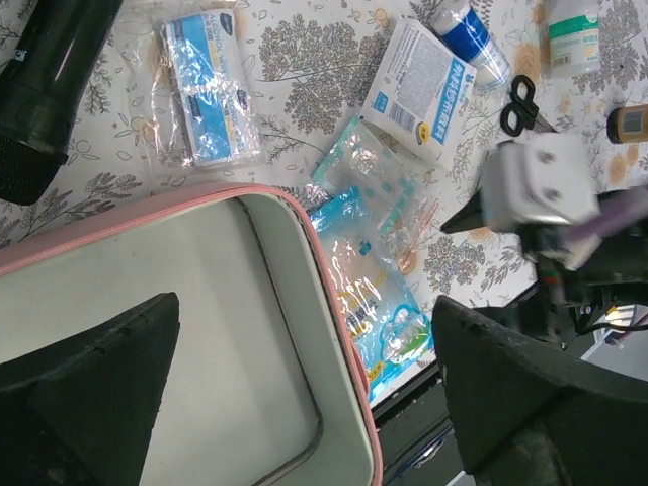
Which way, right or left in the camera view, would the scissors need to slide to close the horizontal gap with the packet at (387, 321)?
left
As the camera sees it, on which side, left or right, is the packet at (387, 321) free to be touched without a sideways swipe also catching the scissors?
left
If the white bottle at (456, 24) were slid straight up to the top edge of the photo, would it still be in the left half?
no
